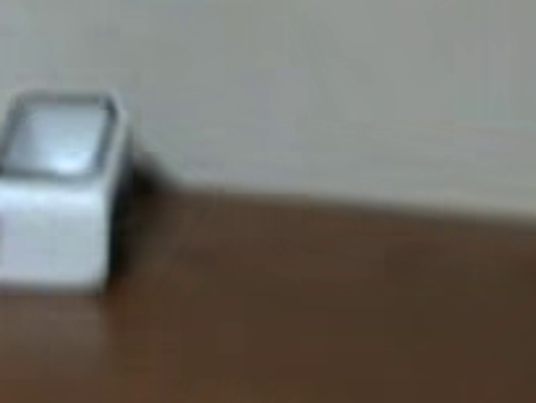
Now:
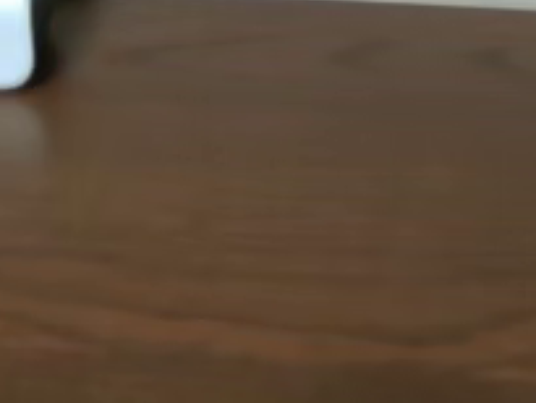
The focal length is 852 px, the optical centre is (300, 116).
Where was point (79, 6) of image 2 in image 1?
[148, 206]
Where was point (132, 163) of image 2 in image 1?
[194, 373]
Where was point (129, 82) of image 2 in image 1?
[193, 285]
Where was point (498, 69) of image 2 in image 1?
out of view
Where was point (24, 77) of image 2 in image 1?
[96, 278]
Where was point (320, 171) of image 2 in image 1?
[375, 390]
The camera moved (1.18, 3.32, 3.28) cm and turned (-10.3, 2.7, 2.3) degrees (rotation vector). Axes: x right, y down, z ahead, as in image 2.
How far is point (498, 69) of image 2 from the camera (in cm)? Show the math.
Match in image 1: out of view, so can't triangulate
Depth by eye: about 53.6 cm
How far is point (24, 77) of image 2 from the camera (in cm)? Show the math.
Match in image 1: (96, 278)
Lens distortion: small
With the camera's turn undone = (96, 278) rotated by (10.3, -2.7, -2.3) degrees = (61, 133)
Parallax in y = 133 - 77 = 56 px
Pixels from centre = 133 - 116 = 17 px
Depth = (focal length * move down - pixels from centre * move ahead) / parallax = (852 * 3.32 - 17 * 3.28) / 56 = (2828.64 - 55.76) / 56 = 2772.88 / 56 = 49.5 cm
